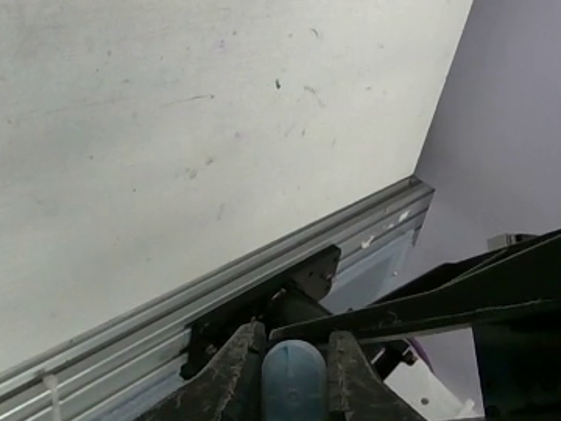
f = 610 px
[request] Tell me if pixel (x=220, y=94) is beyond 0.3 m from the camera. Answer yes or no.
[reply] yes
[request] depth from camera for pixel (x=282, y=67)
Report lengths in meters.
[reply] 0.440
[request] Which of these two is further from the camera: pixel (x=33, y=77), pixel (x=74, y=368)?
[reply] pixel (x=74, y=368)
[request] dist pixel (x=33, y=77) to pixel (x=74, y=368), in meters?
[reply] 0.220
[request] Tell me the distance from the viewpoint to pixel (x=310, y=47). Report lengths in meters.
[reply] 0.454
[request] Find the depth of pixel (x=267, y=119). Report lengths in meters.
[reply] 0.456
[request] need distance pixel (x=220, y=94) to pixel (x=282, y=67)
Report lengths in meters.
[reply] 0.058
